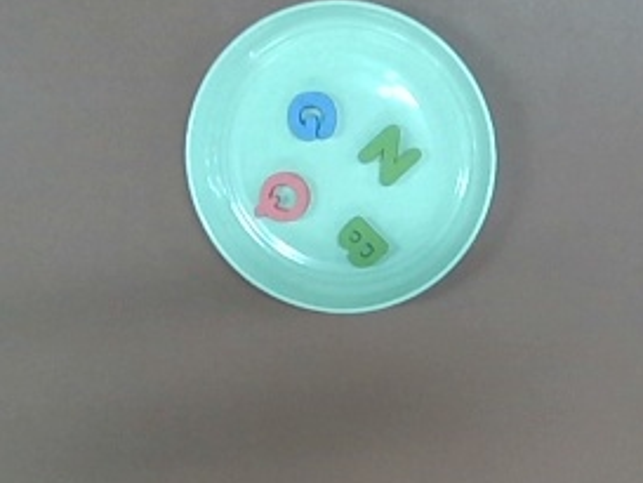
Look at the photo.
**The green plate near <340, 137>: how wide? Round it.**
Maybe 20cm.

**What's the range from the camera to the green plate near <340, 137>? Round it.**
Close to 60cm.

